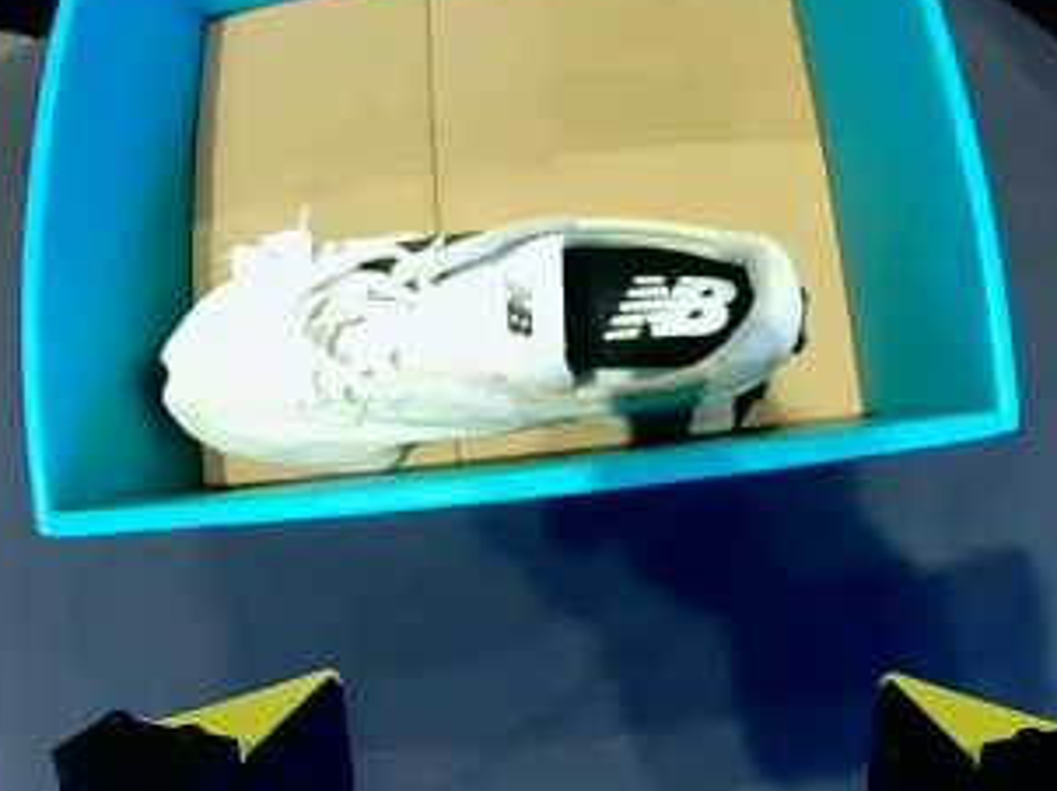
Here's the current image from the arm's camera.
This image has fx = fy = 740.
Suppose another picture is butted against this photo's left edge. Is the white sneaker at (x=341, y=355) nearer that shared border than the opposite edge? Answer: yes
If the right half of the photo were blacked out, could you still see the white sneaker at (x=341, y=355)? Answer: yes
